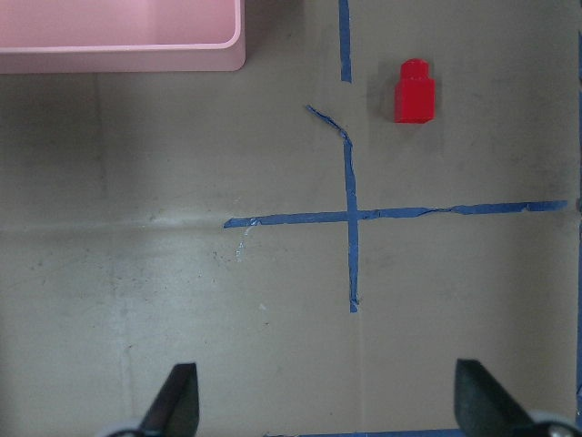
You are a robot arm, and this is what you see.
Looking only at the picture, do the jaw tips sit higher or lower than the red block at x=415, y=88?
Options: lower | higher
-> lower
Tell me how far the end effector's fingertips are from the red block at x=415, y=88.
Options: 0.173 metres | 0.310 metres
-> 0.310 metres
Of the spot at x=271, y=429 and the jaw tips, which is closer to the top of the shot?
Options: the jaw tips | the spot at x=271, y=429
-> the jaw tips
